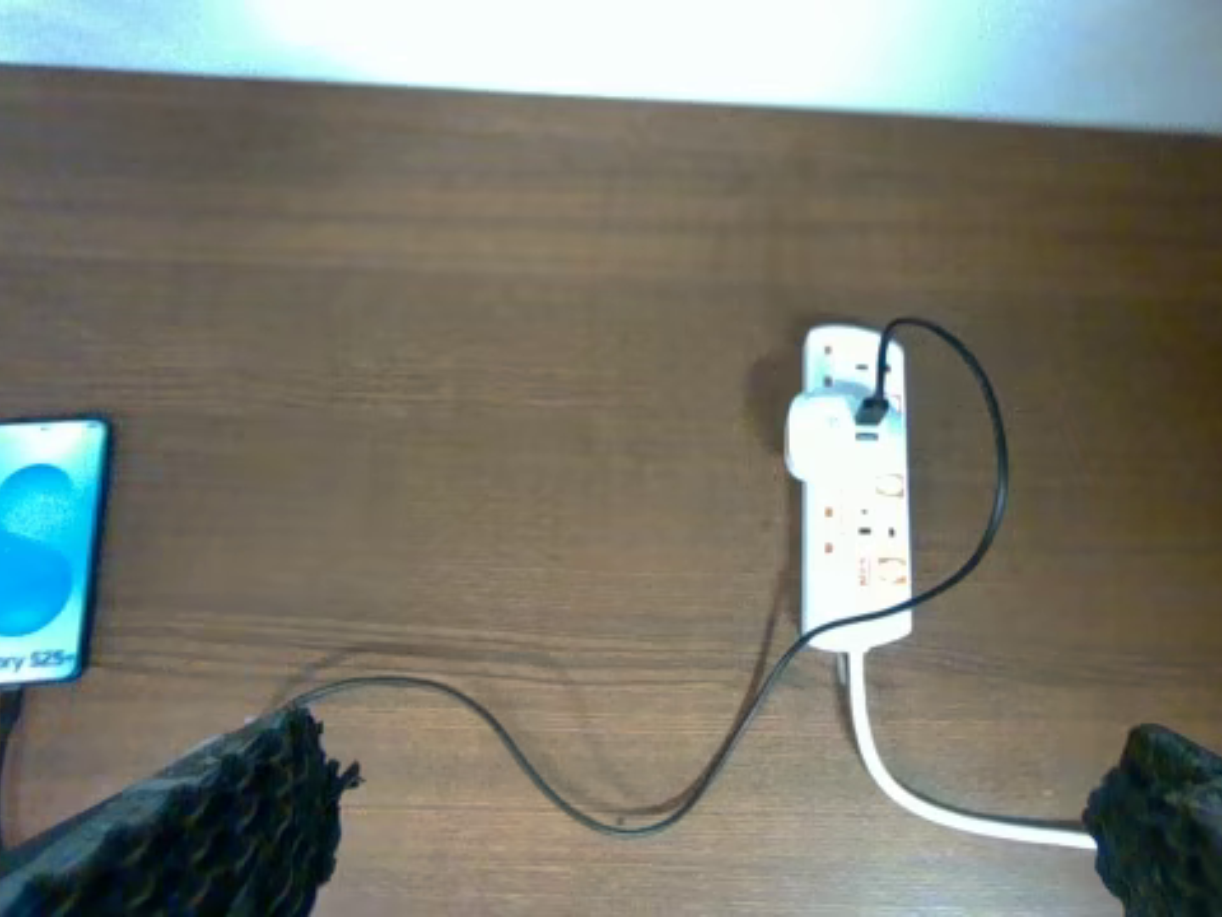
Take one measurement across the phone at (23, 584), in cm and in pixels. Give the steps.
Actual size: about 15.7 cm
Opposite edges: (10, 684), (45, 422)
Apparent size = sqrt((45 - 10)^2 + (684 - 422)^2) = 264 px
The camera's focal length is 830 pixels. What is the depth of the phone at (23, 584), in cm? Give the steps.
Distance = focal length * actual size / apparent size = 830 * 15.7 / 264 = 49.4 cm
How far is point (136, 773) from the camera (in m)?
0.47
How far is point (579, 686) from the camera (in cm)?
49.9
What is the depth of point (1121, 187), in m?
0.64
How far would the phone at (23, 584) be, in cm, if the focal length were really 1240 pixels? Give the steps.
Distance = focal length * actual size / apparent size = 1240 * 15.7 / 264 = 73.7 cm
